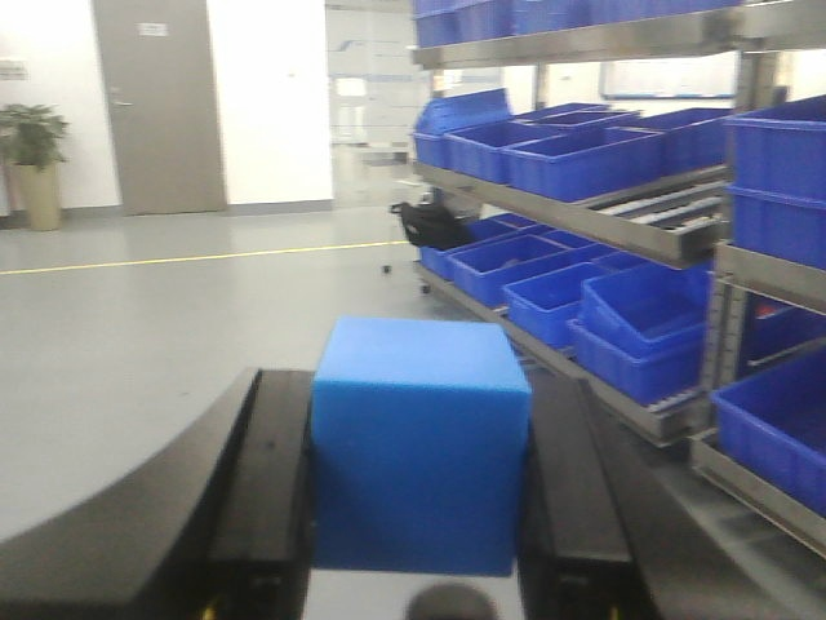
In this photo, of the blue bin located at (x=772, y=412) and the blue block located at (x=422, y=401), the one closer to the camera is the blue block.
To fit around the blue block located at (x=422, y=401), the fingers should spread 32 mm.
